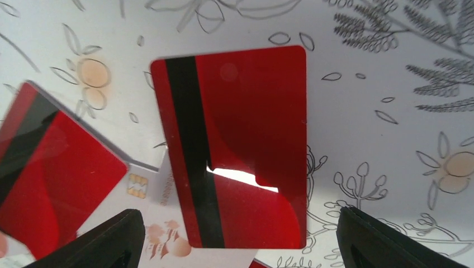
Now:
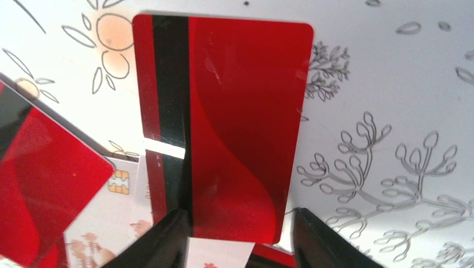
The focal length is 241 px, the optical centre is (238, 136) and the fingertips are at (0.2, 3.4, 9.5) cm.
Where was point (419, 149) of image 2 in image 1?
[354, 177]
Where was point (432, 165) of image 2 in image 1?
[367, 191]
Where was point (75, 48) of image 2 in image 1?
[62, 84]
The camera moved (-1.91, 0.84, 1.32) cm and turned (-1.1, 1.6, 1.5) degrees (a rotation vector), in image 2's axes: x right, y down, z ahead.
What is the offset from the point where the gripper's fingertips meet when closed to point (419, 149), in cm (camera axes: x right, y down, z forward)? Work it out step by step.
Match in image 1: (354, 177)
Lens distortion: small
Without the rotation = (354, 177) rotated by (1.1, -1.6, -1.5) degrees = (346, 169)
Shift in x = 346 - 419 = -73 px
Pixels from centre = 346 - 238 = 108 px
Depth = (focal length * move right - pixels from centre * move ahead) / shift = (241 * (-1.91) - 108 * 1.32) / (-73) = (-460.31 - 142.56) / (-73) = -602.87 / (-73) = 8.3 cm
Right of the camera = (x - centre x) * depth / focal length = (419 - 238) * 8.3 / 241 = 6.2 cm
Down from the camera = (y - centre y) * depth / focal length = (149 - 136) * 8.3 / 241 = 0.4 cm
Offset = (right, down, depth) - fingertips = (6.2, 0.4, 8.3) - (0.2, 3.4, 9.5) = (6.0, -3.0, -1.2) cm
If I closed now, would that point be between the fingertips? no
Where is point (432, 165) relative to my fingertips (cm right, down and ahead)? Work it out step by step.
Match in image 1: (367, 191)
Lens distortion: small
Without the rotation = (367, 191) rotated by (1.1, -1.6, -1.5) degrees = (359, 182)
Shift in x = 359 - 432 = -73 px
Pixels from centre = 359 - 238 = 121 px
Depth = (focal length * move right - pixels from centre * move ahead) / shift = (241 * (-1.91) - 121 * 1.32) / (-73) = (-460.31 - 159.72) / (-73) = -620.03 / (-73) = 8.5 cm
Right of the camera: about 7.0 cm
Down from the camera: about 1.1 cm
Offset = (right, down, depth) - fingertips = (7.0, 1.1, 8.5) - (0.2, 3.4, 9.5) = (6.8, -2.3, -1.0) cm
If I closed now, would that point be between the fingertips? no
